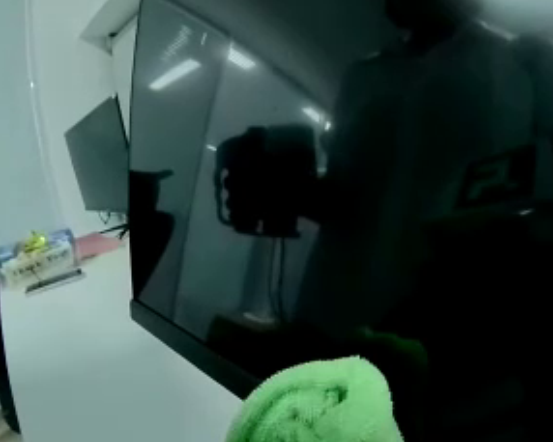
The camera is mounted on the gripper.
Operator: camera to the bunched green cloth at (308,410) distance pls
Give it in centimetres. Use a full sentence.
Robot: The depth of the bunched green cloth at (308,410) is 7.9 cm.
Operator: How far does the camera sit from the surface at (192,157) in centimetres? Use a full sentence.
Robot: The range from the camera to the surface at (192,157) is 15.9 cm.
Operator: how far is the surface at (43,166) from the bunched green cloth at (308,410) in real life
Give it in centimetres. Use a full sentence.
Robot: A straight line from the bunched green cloth at (308,410) to the surface at (43,166) would be 167.7 cm long.
Operator: Can you tell how far the surface at (60,327) is from the camera in centimetres? Use a full sentence.
Robot: The distance from the camera to the surface at (60,327) is 40.8 cm.
Operator: Quick one: depth of the surface at (31,89) in centimetres? Use a full sentence.
Robot: The distance between the lens and the surface at (31,89) is 119.4 cm.
Operator: How much larger is the depth of the surface at (12,373) than that of the surface at (145,68) in centimetres? Use a full sentence.
Robot: Compared with the surface at (145,68), the surface at (12,373) is farther from the lens by 9.3 cm.
Operator: depth from camera for the surface at (4,425)
Give it in centimetres. Tell me briefly.
Robot: The surface at (4,425) is at a depth of 84.7 cm.
Operator: need distance the surface at (4,425) to the surface at (60,327)
Give it in centimetres. Use a full sentence.
Robot: The distance from the surface at (4,425) to the surface at (60,327) is 129.5 cm.
